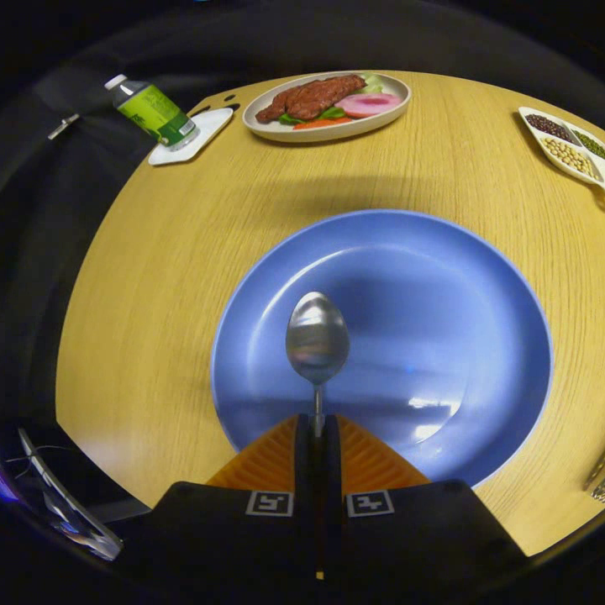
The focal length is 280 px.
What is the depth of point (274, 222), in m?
0.227
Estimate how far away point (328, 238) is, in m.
0.180
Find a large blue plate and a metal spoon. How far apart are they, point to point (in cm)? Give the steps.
Large blue plate: pixel (491, 335), depth ≈ 15.2 cm
Metal spoon: pixel (317, 338), depth ≈ 15.5 cm
Difference in the image plane ≈ 11.0 cm
Depth difference = 15.5 - 15.2 = 0.3 cm
Distance = √(difference in the image plane² + depth difference²) = √(11.0² + 0.3²) = 11.0 cm
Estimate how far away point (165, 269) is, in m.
0.250
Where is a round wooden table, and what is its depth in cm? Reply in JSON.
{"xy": [155, 294], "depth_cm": 24.6}
